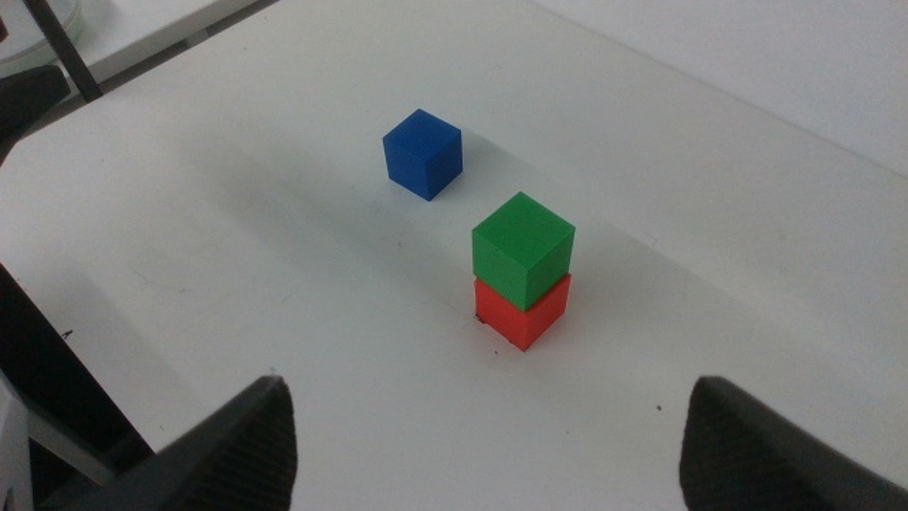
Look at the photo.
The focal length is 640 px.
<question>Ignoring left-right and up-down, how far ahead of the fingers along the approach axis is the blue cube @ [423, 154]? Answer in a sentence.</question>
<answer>Projected onto the approach axis, the distance from the fingertips to the blue cube @ [423, 154] comes to 0.443 metres.</answer>
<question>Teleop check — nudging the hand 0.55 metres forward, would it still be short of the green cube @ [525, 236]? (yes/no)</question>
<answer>no</answer>
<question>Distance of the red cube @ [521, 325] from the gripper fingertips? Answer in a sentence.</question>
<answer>The gap from the gripper tips to the red cube @ [521, 325] is around 0.346 metres.</answer>
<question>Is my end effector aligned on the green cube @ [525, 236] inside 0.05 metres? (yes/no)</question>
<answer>no</answer>
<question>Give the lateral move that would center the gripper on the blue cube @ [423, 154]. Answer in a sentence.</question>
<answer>Centering the tool tip on the blue cube @ [423, 154] calls for a sideways translation of 0.033 metres to the left.</answer>
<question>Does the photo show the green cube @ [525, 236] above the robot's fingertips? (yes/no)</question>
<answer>Yes.</answer>
